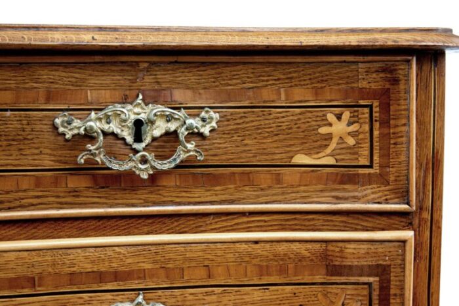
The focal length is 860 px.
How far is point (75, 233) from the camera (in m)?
0.896
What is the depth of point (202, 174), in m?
0.893
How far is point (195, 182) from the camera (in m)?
0.893
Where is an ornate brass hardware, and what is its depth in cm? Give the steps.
Position in the image: (138, 134)
Edges: (59, 132), (216, 127)
Span in the image = √((216 - 59)² + (132 - 127)²) = 157 px
Physical span ≈ 15.8 cm
Depth = focal length × physical span / span in the image = 860 × 15.8 / 157 = 86.5 cm
